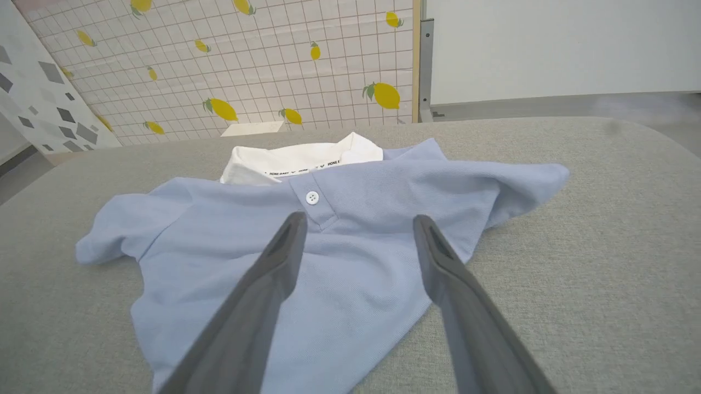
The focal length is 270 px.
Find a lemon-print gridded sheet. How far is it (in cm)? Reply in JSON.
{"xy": [186, 67], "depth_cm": 88.0}
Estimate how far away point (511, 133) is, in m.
0.361
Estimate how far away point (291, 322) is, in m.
0.187
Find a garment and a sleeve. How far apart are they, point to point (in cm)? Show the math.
Garment: pixel (256, 166), depth ≈ 34.0 cm
Sleeve: pixel (134, 216), depth ≈ 29.4 cm
Gap in the image plane ≈ 13.6 cm
Depth gap = 34.0 − 29.4 = 4.6 cm
Distance = √(gap in the image plane² + depth gap²) = √(13.6² + 4.6²) = 14.4 cm
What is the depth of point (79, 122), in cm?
108.9
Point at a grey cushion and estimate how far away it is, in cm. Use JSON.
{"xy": [585, 268], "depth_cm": 20.6}
